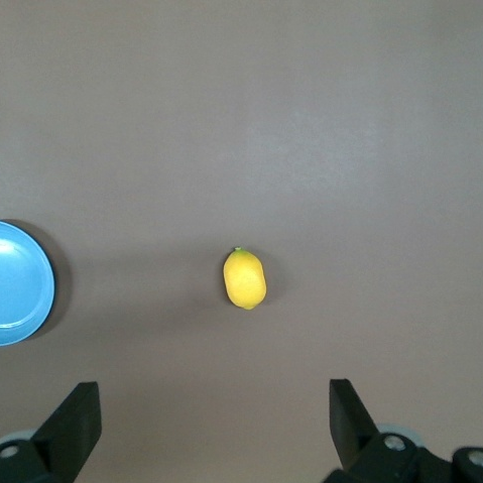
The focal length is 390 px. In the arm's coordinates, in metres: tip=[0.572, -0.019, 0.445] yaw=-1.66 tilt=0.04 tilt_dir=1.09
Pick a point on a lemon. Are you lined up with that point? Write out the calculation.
Lemon: pixel (244, 277)
Going straight down, the gripper lands at: (240, 255)
Offset right in the image ≈ 0.006 m
Offset up in the image ≈ -0.031 m
Image right, in the arm's axes = (cos(yaw), sin(yaw)) = (cos(-1.66), sin(-1.66)) = (-0.089, -0.996)
Image up, in the arm's axes = (-sin(yaw), cos(yaw)) = (0.996, -0.089)
Move = offset right · image right + offset up · image up = 0.006 · (-0.089, -0.996) + (-0.031) · (0.996, -0.089) = (-0.031, -0.003) m
New position = tip + move = (0.572, -0.019) + (-0.031, -0.003) = (0.541, -0.022) m
Distance to move = √((-0.031)² + (-0.003)²) = 0.031 m
Lined up (within 0.02 m)? 0.031 ≥ 0.02, so no
